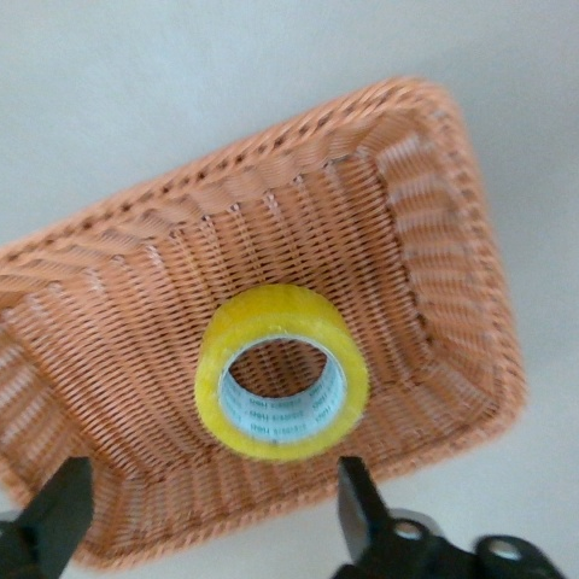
- Is the brown basket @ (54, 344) on the left or right of the gripper as seen in the photo?
A) right
B) left
- B)
- Is the tape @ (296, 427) on the left or right of the gripper as seen in the photo?
A) left
B) right
- B)
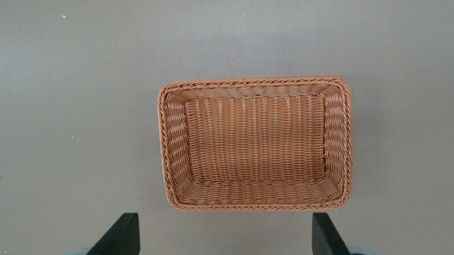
- Is the brown basket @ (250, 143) on the left or right of the gripper as seen in the photo?
A) left
B) right
- B)
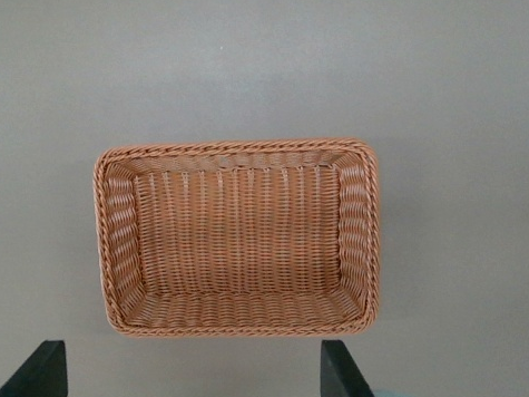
- Is the brown basket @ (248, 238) on the left or right of the gripper as seen in the photo?
A) right
B) left
- A)
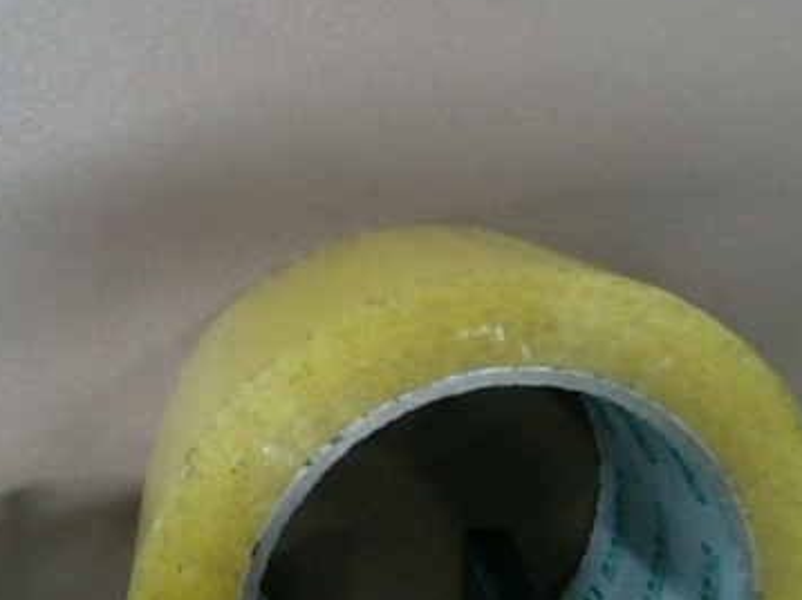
- Is the tape on the left or right of the gripper as seen in the photo?
A) right
B) left
- A)
